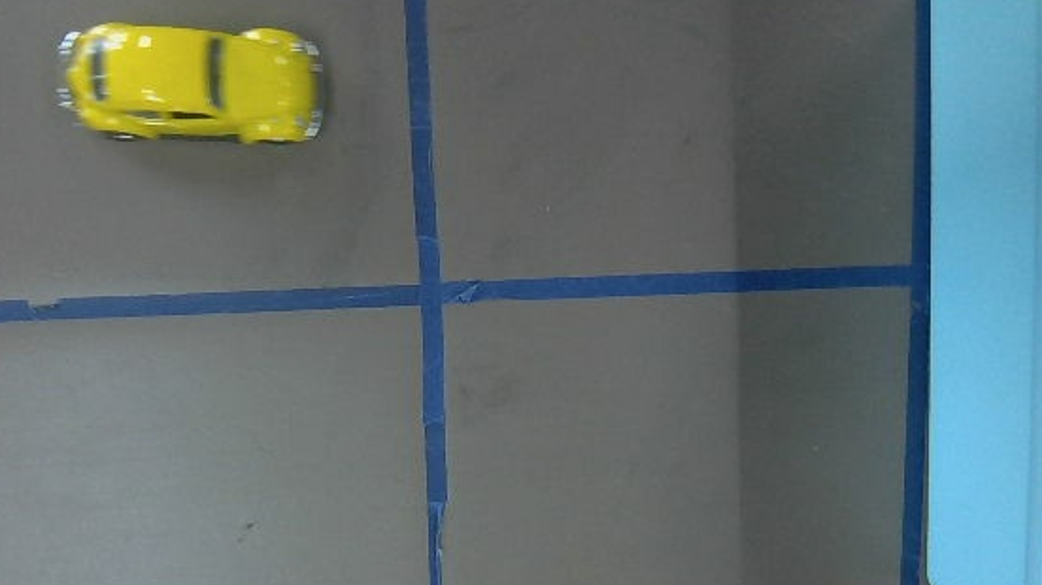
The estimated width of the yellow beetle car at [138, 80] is 4 cm.
